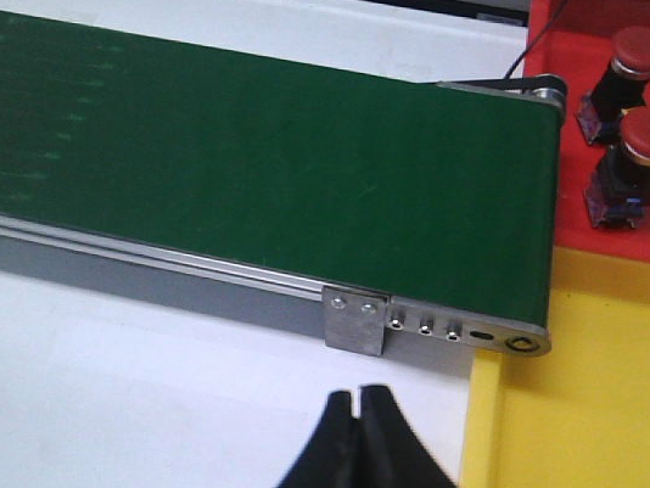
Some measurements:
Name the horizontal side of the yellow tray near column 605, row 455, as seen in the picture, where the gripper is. left
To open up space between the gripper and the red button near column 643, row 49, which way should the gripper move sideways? left
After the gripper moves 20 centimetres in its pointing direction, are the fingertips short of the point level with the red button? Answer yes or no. yes
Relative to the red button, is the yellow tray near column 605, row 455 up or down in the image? down
